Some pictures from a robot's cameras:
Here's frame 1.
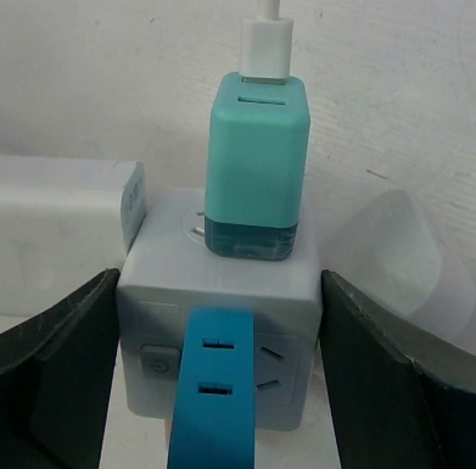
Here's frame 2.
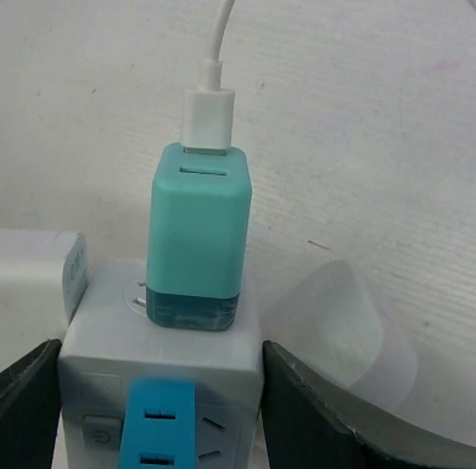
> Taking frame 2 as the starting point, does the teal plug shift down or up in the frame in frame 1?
Up
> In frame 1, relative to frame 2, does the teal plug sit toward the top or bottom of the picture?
Top
